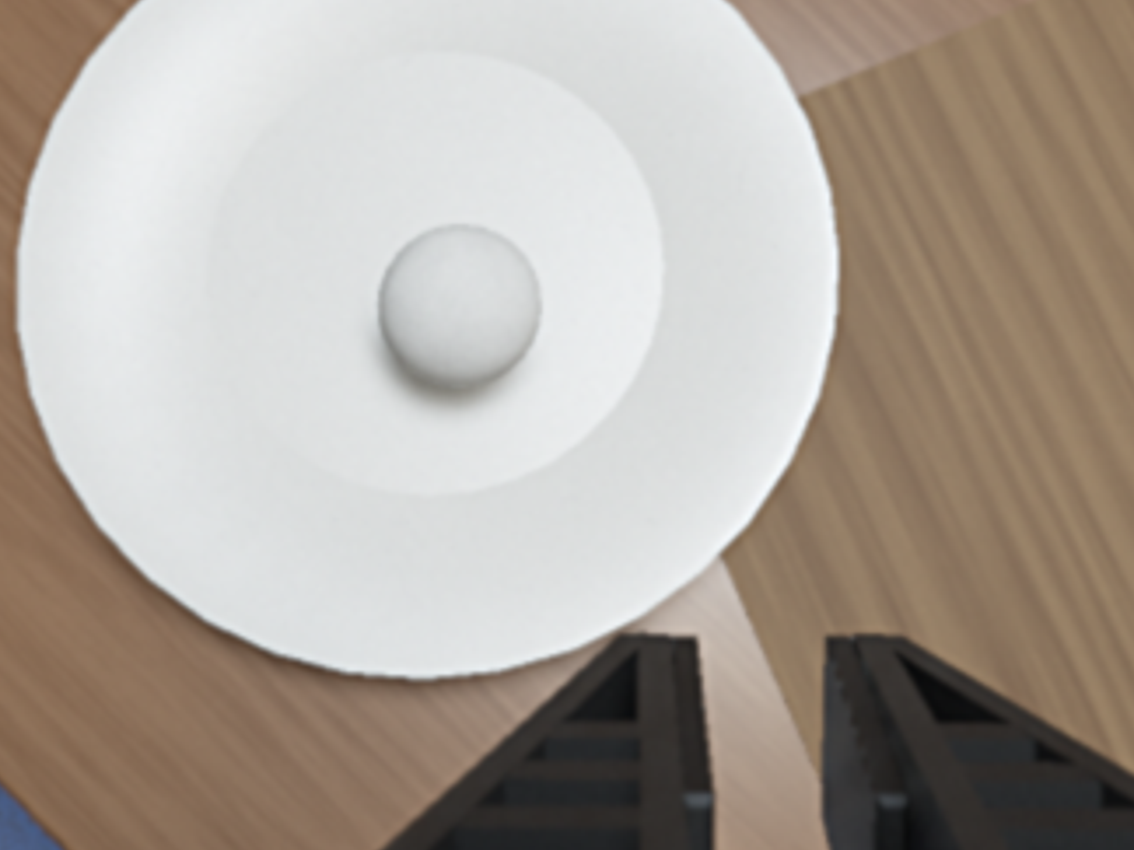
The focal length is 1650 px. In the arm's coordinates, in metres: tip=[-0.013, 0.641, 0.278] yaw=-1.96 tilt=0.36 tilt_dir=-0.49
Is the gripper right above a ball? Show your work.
Ball: at (460, 306)
Going straight down, the gripper lands at: (621, 666)
Error right in the picture ≈ -0.042 m
Error up in the picture ≈ 0.087 m
Picture right, in the arm's axes = (cos(yaw), sin(yaw)) = (cos(-1.96), sin(-1.96)) = (-0.379, -0.925)
Picture up, in the arm's axes = (-sin(yaw), cos(yaw)) = (0.925, -0.379)
Move = error right × picture right + error up × picture up = -0.042 × (-0.379, -0.925) + 0.087 × (0.925, -0.379) = (0.096, 0.006) m
New position = tip + move = (-0.013, 0.641) + (0.096, 0.006) = (0.083, 0.647) m
Length of the move = √(0.096² + 0.006²) = 0.096 m
Lined up (within 0.02 m)? 0.096 ≥ 0.02, so no
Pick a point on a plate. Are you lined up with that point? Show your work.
Plate: at (285, 225)
Going straight down, the gripper lands at: (621, 666)
Error right in the picture ≈ -0.094 m
Error up in the picture ≈ 0.118 m
Picture right, in the arm's axes = (cos(yaw), sin(yaw)) = (cos(-1.96), sin(-1.96)) = (-0.379, -0.925)
Picture up, in the arm's axes = (-sin(yaw), cos(yaw)) = (0.925, -0.379)
Move = error right × picture right + error up × picture up = -0.094 × (-0.379, -0.925) + 0.118 × (0.925, -0.379) = (0.145, 0.042) m
New position = tip + move = (-0.013, 0.641) + (0.145, 0.042) = (0.132, 0.683) m
Length of the move = √(0.145² + 0.042²) = 0.151 m
Lined up (within 0.02 m)? 0.151 ≥ 0.02, so no
